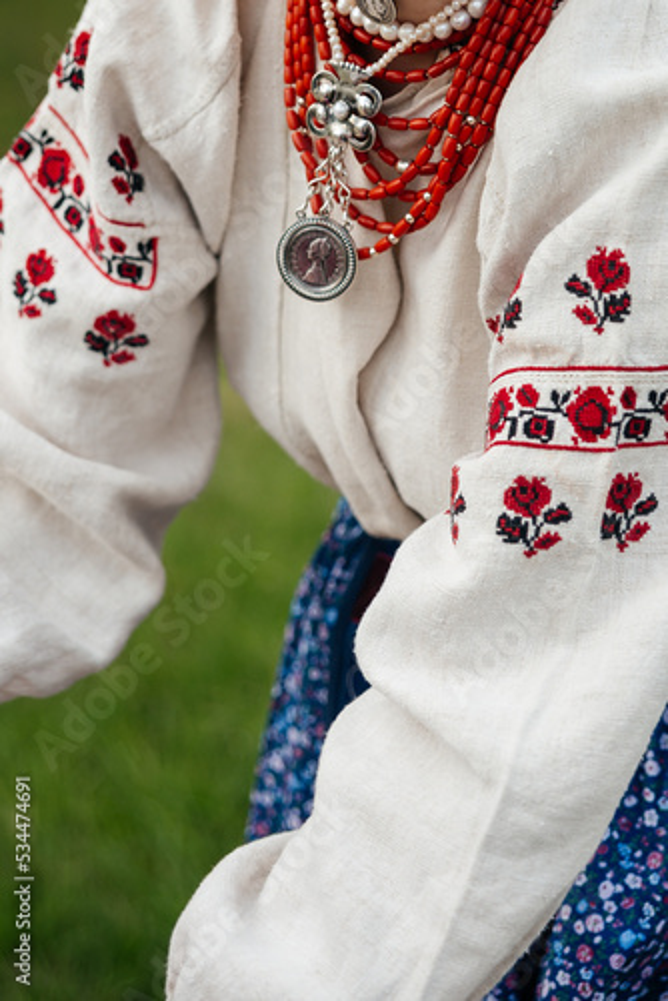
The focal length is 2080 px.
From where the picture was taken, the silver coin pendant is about 966 mm away.
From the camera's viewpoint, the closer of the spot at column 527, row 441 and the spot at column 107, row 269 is the spot at column 527, row 441.
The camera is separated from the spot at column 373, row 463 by 1032 mm.
